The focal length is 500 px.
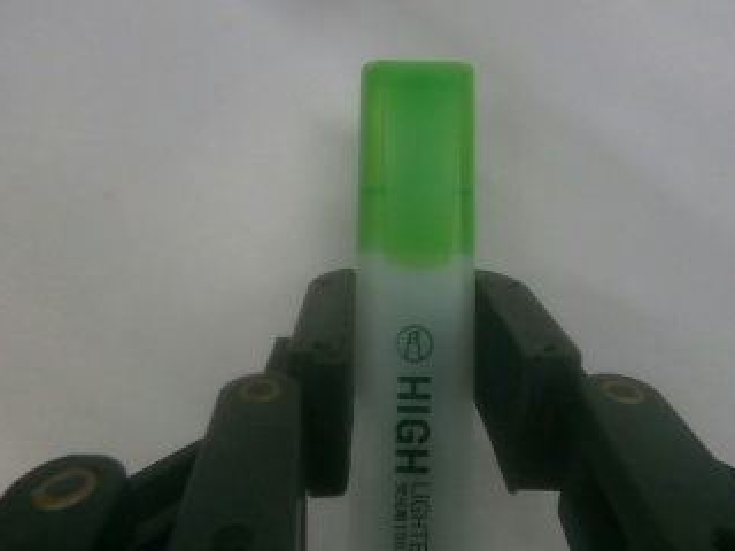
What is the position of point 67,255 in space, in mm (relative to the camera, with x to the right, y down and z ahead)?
(-78, -5, 130)

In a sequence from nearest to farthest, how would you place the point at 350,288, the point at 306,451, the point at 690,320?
the point at 306,451, the point at 350,288, the point at 690,320

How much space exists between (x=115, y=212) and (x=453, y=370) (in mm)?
100

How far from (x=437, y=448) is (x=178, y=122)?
0.108 meters

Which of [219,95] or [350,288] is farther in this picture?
[219,95]

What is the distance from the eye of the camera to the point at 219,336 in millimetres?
126

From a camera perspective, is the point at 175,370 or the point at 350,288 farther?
the point at 175,370

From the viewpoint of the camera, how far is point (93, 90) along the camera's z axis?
13.6 centimetres

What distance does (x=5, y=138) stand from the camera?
5.29 inches

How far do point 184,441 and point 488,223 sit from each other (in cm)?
9.3

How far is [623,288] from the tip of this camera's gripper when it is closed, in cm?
5.7

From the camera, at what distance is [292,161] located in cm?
13.2

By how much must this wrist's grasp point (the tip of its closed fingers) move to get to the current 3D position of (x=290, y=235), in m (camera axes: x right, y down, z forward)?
(-0.029, -0.017, 0.017)

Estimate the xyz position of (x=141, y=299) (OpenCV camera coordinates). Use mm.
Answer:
(-58, 6, 128)

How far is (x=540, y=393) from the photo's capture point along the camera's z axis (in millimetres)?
69

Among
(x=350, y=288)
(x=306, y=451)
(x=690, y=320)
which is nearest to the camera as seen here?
(x=306, y=451)

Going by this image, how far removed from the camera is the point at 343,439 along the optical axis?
69mm

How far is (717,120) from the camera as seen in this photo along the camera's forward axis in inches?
5.17

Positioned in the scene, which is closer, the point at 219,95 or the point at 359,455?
the point at 359,455

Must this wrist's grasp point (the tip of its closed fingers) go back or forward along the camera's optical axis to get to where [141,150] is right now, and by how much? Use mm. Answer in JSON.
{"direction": "forward", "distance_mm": 21}

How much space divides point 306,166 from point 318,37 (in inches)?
1.46

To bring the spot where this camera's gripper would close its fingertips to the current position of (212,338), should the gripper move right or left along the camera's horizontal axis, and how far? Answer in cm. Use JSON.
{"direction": "left", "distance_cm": 4.8}

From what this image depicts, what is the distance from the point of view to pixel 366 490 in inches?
3.18

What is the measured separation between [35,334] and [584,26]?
0.167 m

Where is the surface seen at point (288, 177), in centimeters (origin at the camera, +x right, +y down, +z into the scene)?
(-2.1, -2.6, 13.1)

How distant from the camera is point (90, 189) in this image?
0.433ft

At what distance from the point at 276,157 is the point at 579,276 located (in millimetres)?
84
